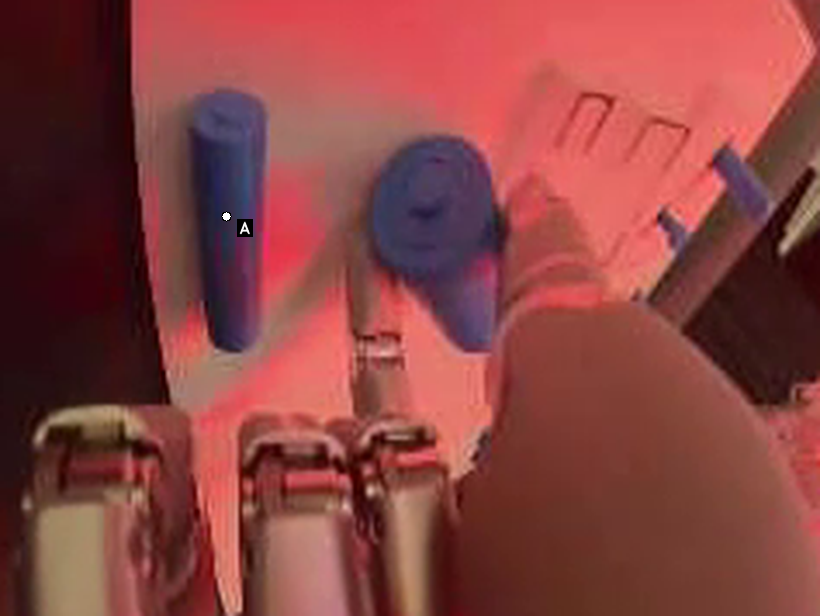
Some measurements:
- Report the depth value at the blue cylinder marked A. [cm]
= 7.8
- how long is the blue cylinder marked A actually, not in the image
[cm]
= 4.8
